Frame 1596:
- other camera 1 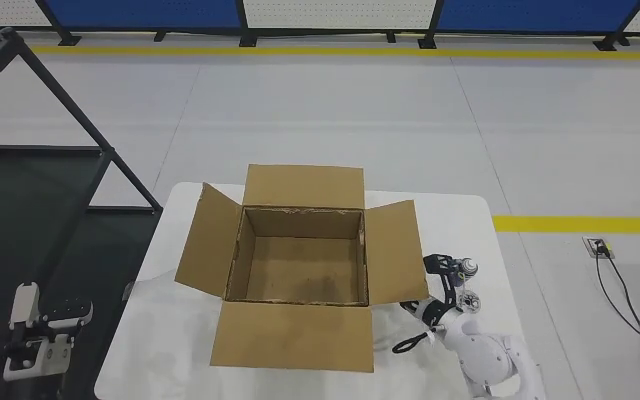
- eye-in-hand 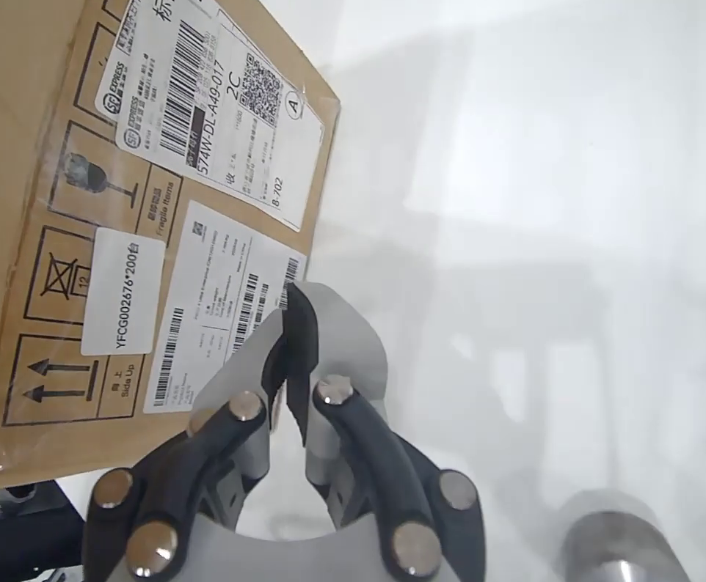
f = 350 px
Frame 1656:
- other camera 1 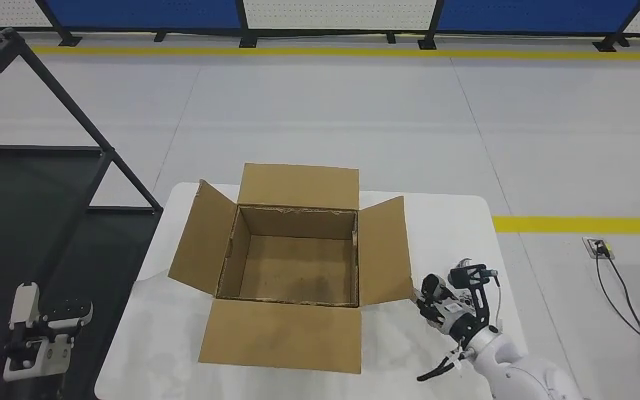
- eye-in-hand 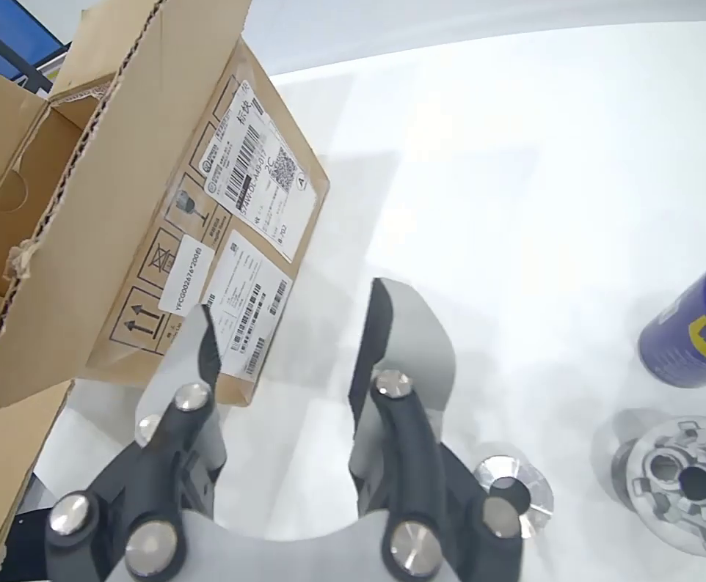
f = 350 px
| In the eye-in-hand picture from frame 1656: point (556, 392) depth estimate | 24.0cm |
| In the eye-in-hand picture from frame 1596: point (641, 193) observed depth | 16.1cm |
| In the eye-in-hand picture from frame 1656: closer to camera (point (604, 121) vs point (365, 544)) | point (365, 544) |
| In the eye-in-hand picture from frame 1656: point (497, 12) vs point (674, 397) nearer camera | point (674, 397) |
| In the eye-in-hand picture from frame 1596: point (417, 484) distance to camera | 6.5cm |
